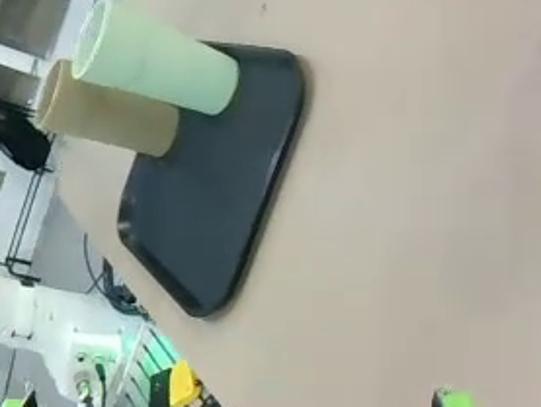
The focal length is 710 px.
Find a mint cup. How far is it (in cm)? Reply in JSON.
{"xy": [137, 53], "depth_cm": 66.2}
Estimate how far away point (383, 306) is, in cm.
46.4
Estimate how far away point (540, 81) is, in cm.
39.1
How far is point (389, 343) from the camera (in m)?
0.449
